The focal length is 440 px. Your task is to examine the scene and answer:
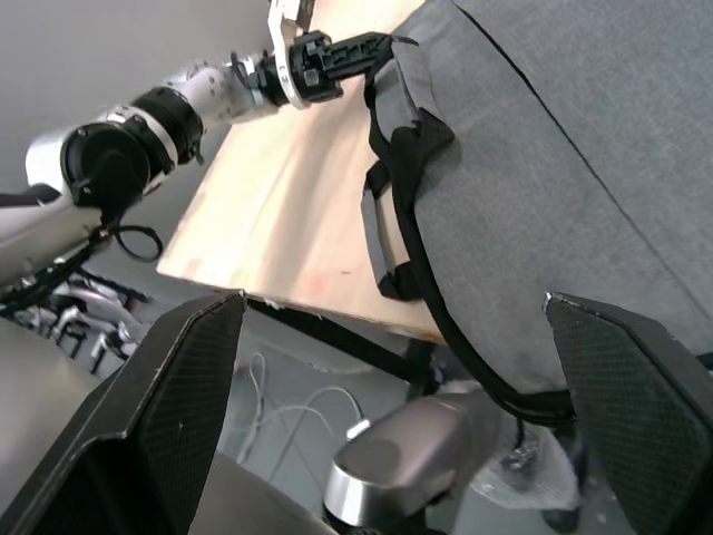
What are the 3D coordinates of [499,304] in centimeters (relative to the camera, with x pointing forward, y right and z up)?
(21.3, 6.8, -1.9)

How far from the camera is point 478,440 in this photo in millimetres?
480

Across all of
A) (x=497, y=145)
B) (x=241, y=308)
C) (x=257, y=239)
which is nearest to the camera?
(x=241, y=308)

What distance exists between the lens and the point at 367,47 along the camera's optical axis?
39.4 cm

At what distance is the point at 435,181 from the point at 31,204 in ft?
0.880

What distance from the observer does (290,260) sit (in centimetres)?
42.1

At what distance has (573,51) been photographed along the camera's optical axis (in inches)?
9.22

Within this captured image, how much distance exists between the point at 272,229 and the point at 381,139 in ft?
0.676

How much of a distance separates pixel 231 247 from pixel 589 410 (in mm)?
504

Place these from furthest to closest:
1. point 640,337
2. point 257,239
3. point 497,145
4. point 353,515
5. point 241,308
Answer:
1. point 257,239
2. point 353,515
3. point 497,145
4. point 241,308
5. point 640,337

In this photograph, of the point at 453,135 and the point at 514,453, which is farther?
the point at 514,453

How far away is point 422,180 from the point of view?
0.891 feet

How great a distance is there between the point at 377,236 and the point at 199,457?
0.255m

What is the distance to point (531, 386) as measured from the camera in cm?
19.1

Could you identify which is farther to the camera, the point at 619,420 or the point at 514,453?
the point at 514,453

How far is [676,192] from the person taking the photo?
0.174 meters

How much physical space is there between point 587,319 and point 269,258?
1.287 ft

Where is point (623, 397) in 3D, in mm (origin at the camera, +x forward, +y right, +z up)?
(76, 47, -23)

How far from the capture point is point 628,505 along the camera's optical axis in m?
0.075

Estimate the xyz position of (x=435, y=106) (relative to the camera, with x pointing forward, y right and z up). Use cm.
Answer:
(29.0, 5.0, 10.5)

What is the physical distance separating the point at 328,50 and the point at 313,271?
8.00 inches

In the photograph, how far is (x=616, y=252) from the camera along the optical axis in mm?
181

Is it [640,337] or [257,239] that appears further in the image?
[257,239]
